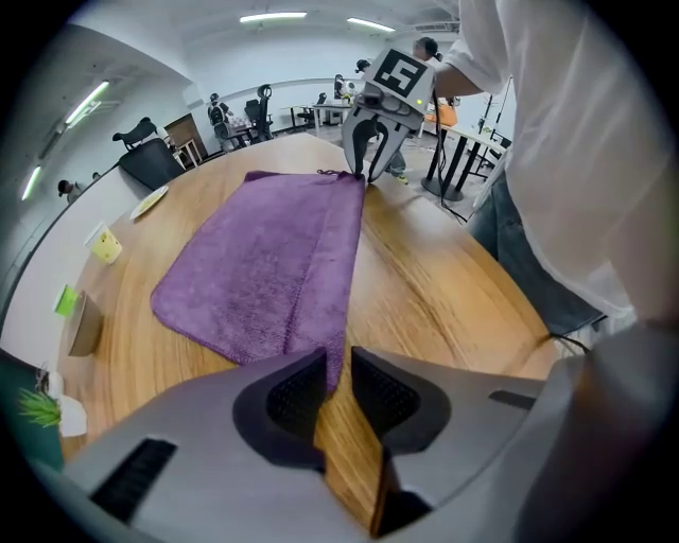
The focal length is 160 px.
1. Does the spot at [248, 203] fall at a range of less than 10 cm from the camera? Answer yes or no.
no
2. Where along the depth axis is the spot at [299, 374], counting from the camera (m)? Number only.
0.07
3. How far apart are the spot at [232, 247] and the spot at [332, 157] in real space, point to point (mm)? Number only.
306
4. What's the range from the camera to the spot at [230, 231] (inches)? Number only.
7
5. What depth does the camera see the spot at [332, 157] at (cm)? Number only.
33
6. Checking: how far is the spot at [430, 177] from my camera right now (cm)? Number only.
170
